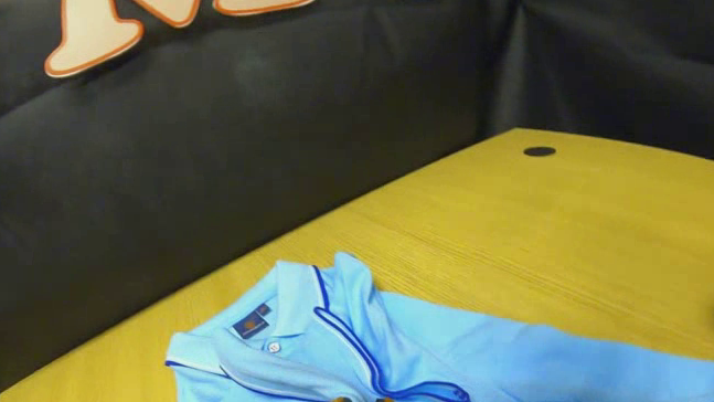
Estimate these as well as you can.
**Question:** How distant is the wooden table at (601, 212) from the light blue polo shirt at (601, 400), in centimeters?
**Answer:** 26.2 cm

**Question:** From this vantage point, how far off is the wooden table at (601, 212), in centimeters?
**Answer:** 31.5 cm

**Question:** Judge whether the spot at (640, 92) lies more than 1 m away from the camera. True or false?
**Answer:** false

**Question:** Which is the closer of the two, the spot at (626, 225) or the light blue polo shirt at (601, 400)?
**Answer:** the light blue polo shirt at (601, 400)

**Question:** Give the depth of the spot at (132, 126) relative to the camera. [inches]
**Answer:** 12.9 in

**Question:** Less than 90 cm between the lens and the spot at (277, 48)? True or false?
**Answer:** true

